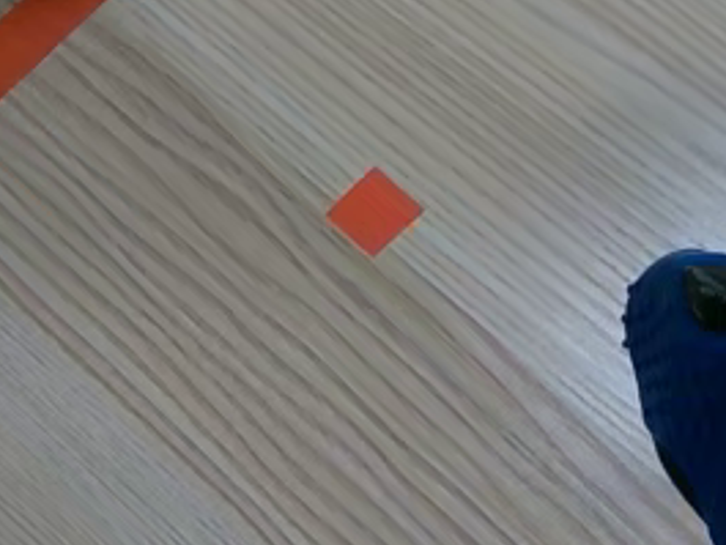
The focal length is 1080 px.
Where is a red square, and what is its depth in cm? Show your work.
Position in the image: (371, 212)
Edges: (350, 237), (398, 188)
Size in pixels = sqrt((398 - 350)^2 + (237 - 188)^2) = 69 px
Real size: about 1.9 cm
Distance = focal length * real size / size in pixels = 1080 * 1.9 / 69 = 29.7 cm
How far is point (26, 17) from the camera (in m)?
0.32
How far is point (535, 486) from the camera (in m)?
0.28
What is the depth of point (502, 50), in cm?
31.2
